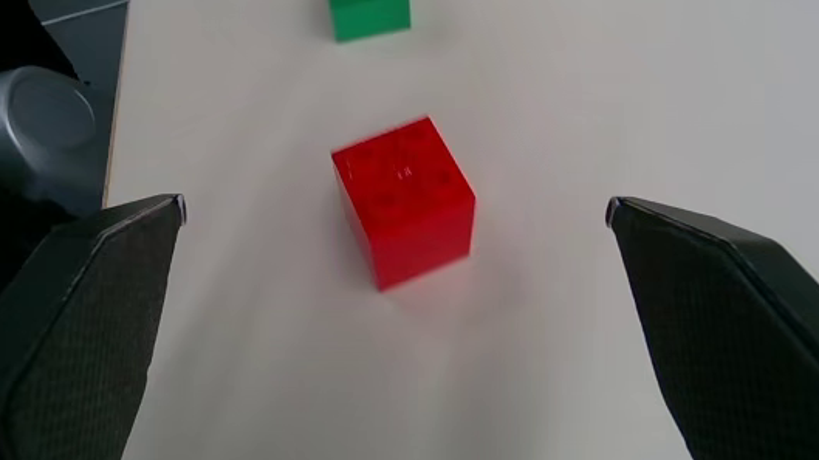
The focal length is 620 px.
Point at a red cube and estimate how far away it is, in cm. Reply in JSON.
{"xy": [404, 188], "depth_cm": 15.8}
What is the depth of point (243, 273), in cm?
19.1
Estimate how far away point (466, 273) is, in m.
0.184
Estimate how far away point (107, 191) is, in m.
0.212
